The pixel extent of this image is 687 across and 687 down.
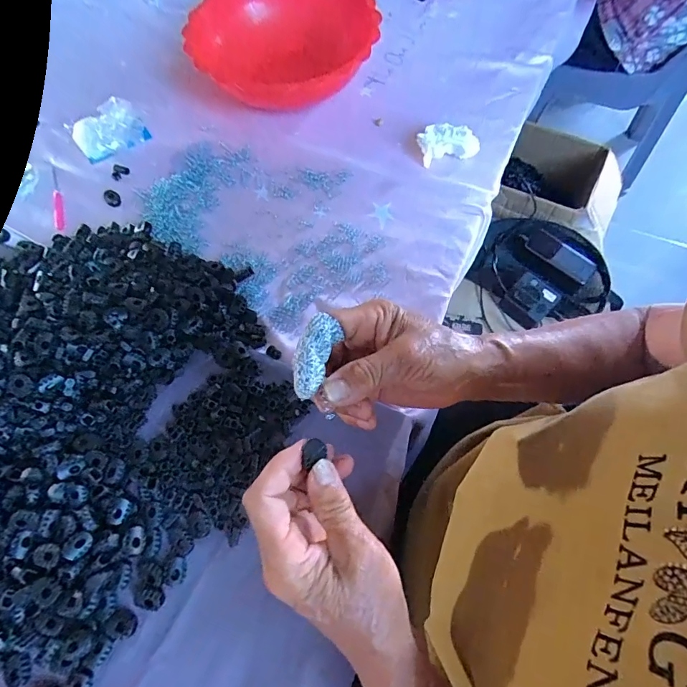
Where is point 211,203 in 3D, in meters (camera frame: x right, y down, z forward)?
(-0.162, -0.171, 0.516)

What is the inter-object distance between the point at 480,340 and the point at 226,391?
241 millimetres

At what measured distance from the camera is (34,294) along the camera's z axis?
1.383 feet

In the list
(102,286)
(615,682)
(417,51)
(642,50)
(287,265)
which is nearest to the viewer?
(615,682)

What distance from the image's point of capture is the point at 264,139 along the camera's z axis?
0.564m

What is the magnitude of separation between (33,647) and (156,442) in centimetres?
16.8

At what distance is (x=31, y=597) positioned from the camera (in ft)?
1.055

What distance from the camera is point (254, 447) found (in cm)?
38.1

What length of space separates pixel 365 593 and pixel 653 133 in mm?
1184

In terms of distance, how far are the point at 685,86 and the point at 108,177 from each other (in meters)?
1.082

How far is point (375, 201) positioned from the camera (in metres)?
0.512

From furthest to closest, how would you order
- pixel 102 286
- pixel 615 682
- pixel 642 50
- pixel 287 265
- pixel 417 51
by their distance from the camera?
pixel 642 50
pixel 417 51
pixel 287 265
pixel 102 286
pixel 615 682

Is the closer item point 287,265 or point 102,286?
point 102,286

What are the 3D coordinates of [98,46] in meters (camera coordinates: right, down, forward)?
(-0.379, -0.459, 0.654)

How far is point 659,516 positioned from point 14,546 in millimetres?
443

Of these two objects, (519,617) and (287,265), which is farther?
(287,265)

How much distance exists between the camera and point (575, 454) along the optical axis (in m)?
0.243

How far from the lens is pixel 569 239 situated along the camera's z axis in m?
0.819

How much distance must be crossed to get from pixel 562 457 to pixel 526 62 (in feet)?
1.925

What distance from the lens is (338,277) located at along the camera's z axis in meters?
0.465

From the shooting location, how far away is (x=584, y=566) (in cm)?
20.2

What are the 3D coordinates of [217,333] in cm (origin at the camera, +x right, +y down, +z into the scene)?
(-12.8, -1.0, 42.8)

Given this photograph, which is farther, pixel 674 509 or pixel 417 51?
pixel 417 51
